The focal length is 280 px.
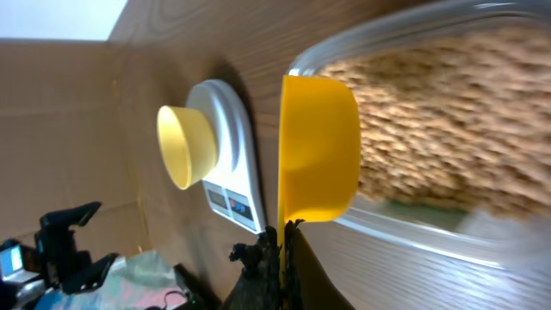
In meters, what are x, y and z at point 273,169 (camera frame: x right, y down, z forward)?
(0.001, 0.020, 0.357)

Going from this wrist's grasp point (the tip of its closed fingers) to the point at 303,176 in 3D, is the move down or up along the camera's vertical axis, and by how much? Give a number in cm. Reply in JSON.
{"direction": "up", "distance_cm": 2.7}

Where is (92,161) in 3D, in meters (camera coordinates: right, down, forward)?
(-0.642, 0.029, 0.988)

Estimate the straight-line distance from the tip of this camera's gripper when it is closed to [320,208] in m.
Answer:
0.025

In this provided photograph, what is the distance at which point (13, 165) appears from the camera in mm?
867

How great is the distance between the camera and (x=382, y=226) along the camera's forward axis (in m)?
0.166

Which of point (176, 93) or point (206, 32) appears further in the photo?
point (176, 93)

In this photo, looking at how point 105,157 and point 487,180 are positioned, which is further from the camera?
point 105,157

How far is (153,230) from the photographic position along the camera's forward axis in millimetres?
1023

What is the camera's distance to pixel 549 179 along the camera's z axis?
0.383ft

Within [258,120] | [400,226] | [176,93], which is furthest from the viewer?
[176,93]

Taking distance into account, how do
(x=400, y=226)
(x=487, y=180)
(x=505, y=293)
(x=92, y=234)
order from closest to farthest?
(x=487, y=180)
(x=400, y=226)
(x=505, y=293)
(x=92, y=234)

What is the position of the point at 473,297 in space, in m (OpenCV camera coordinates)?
(0.145, 0.104, 0.199)

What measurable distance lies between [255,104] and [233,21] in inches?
4.33

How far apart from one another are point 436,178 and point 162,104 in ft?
2.008

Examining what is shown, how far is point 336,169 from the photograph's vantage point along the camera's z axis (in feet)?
0.345

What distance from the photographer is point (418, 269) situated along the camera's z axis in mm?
228

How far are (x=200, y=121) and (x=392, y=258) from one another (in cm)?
27.3

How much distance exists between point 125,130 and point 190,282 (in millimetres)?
628

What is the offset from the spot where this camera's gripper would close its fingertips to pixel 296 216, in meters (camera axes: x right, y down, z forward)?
(0.009, -0.012, 0.009)

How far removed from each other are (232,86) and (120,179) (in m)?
0.857

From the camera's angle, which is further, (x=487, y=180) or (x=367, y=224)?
(x=367, y=224)

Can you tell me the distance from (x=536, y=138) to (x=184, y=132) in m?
0.318

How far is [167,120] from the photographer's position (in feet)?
1.357

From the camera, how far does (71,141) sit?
95.0cm

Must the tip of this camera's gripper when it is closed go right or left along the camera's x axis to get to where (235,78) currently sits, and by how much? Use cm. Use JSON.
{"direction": "left", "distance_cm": 5.1}

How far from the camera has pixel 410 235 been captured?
0.152 meters
